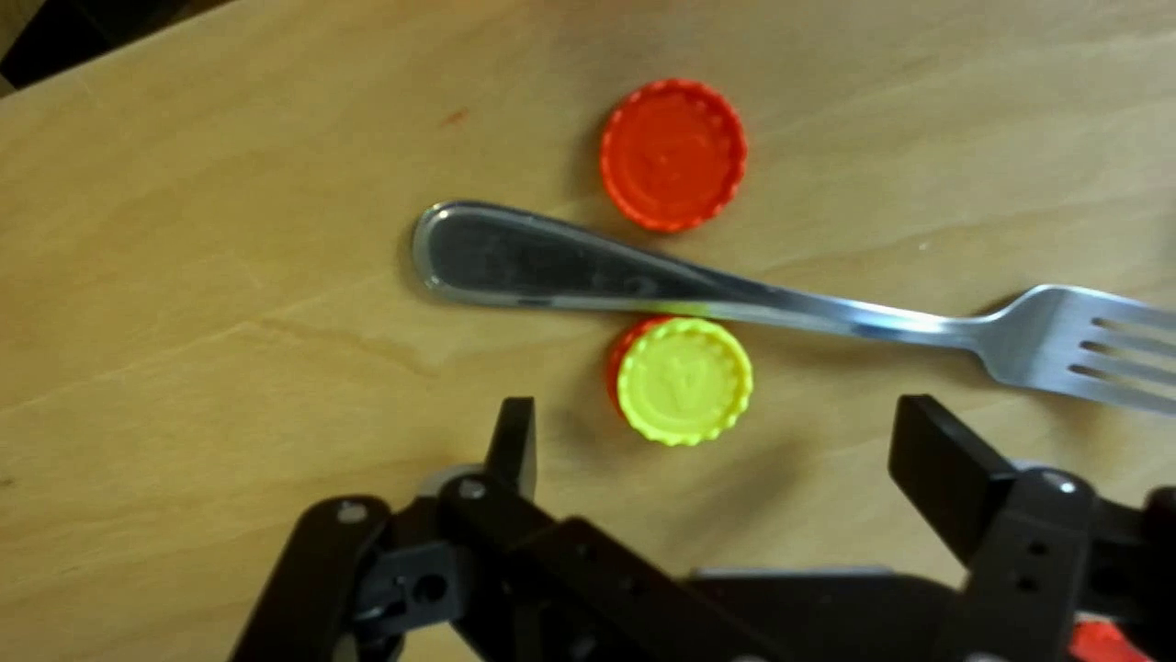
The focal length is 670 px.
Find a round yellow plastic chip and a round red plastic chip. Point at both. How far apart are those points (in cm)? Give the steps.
Round yellow plastic chip: at (684, 375), depth ≈ 16.1 cm
Round red plastic chip: at (675, 143), depth ≈ 14.5 cm
Difference in the image plane ≈ 5.1 cm
Depth difference = 16.1 - 14.5 = 1.6 cm
Straight-line distance = √(difference in the image plane² + depth difference²) = √(5.1² + 1.6²) = 5.3 cm
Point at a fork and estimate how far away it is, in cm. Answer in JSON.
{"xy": [1071, 341], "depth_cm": 16.4}
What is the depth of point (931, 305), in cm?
16.4
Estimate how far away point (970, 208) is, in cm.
15.5
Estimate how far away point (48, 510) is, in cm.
18.3
